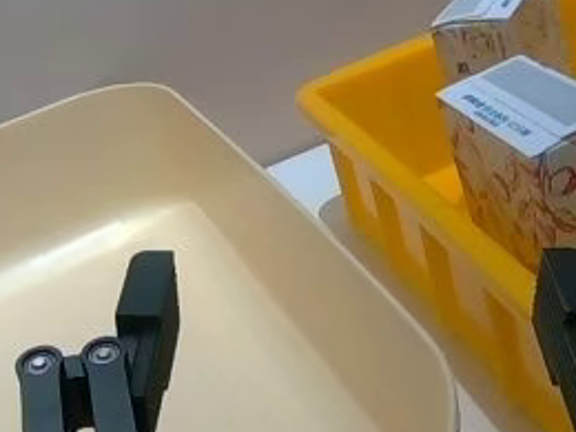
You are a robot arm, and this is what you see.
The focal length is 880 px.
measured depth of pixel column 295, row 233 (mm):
314
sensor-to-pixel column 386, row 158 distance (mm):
339
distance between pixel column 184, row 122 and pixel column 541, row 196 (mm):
219
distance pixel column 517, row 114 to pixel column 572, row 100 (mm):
17
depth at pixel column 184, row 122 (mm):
427
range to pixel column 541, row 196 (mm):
250
